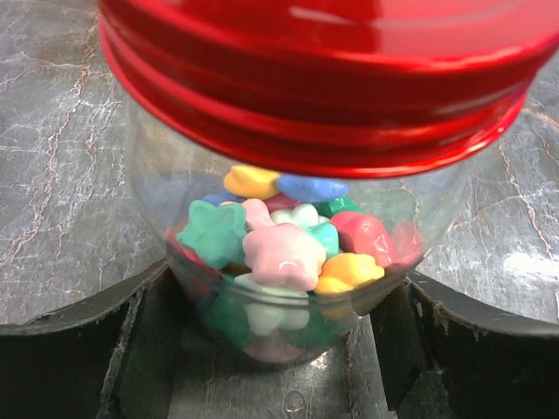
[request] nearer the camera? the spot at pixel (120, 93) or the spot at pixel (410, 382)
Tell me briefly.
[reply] Should be the spot at pixel (410, 382).
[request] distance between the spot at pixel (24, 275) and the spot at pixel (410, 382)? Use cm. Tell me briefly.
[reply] ~15.4 cm
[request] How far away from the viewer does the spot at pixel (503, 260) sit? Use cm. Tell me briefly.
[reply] Approximately 17.0 cm.
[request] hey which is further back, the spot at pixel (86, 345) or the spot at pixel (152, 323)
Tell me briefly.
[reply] Farther: the spot at pixel (152, 323)
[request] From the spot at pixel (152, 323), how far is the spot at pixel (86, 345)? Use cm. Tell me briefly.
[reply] Roughly 3.2 cm.
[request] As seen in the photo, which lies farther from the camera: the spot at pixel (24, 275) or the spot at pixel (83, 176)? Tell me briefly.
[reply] Probably the spot at pixel (83, 176).
